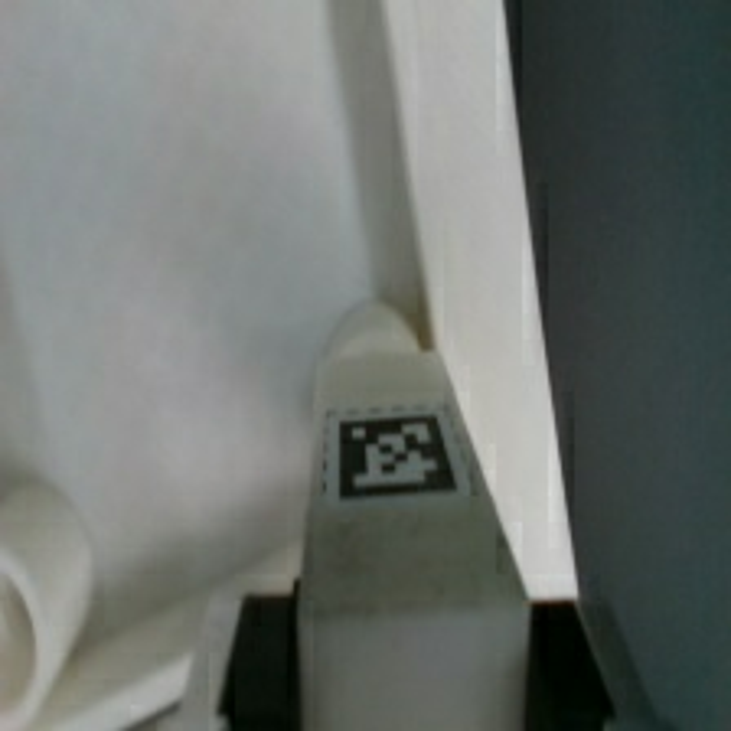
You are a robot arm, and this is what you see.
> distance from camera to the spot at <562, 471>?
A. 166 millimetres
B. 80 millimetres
A
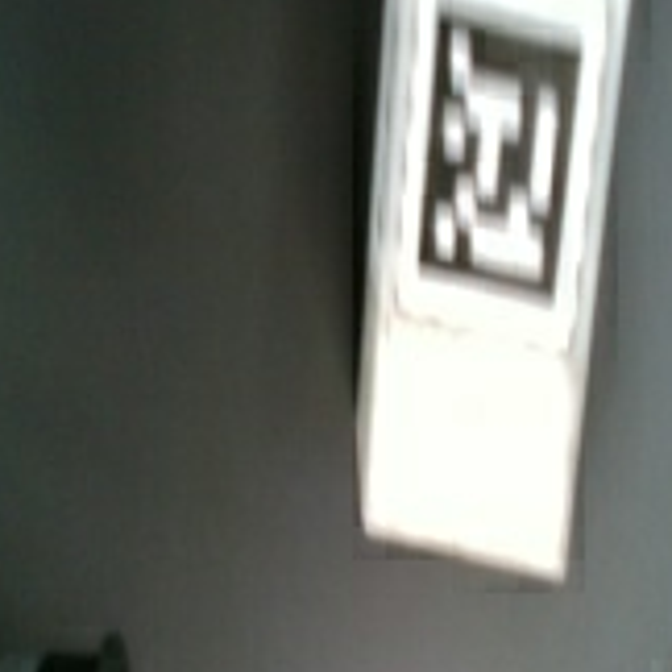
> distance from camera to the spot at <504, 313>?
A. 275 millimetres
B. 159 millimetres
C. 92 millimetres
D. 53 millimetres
C
